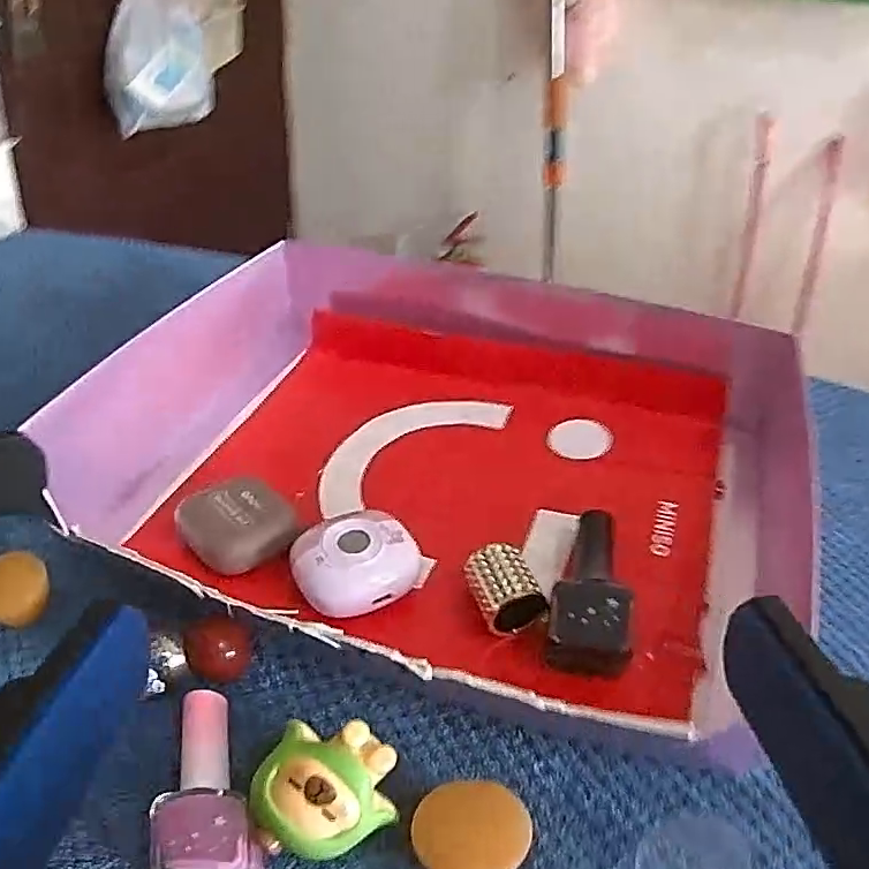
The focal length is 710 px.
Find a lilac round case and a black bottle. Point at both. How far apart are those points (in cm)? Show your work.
Lilac round case: pixel (359, 565), depth: about 27.5 cm
Black bottle: pixel (589, 594), depth: about 26.7 cm
Difference across the image: about 9.1 cm
Depth difference = 27.5 - 26.7 = 0.8 cm
Distance = sqrt(difference across the image^2 + depth difference^2) = sqrt(9.1^2 + 0.8^2) = 9.1 cm
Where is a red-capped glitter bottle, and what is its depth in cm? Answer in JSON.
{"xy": [203, 648], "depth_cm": 24.6}
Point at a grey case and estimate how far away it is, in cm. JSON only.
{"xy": [237, 524], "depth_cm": 29.6}
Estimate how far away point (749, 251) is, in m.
1.34
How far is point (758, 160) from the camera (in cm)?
121.4
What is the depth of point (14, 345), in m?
0.47
